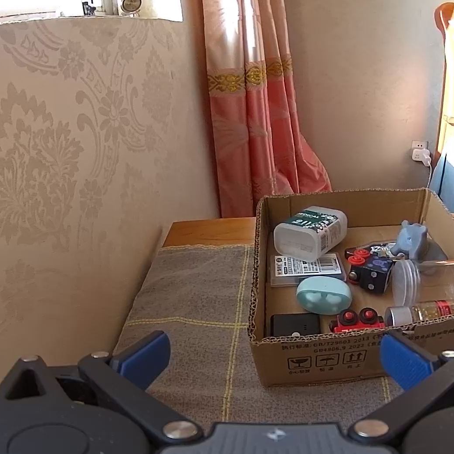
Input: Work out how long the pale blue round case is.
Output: 59 mm.
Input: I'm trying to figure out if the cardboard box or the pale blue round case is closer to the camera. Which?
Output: The cardboard box.
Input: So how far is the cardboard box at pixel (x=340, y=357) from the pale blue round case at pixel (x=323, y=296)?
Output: 80 mm.
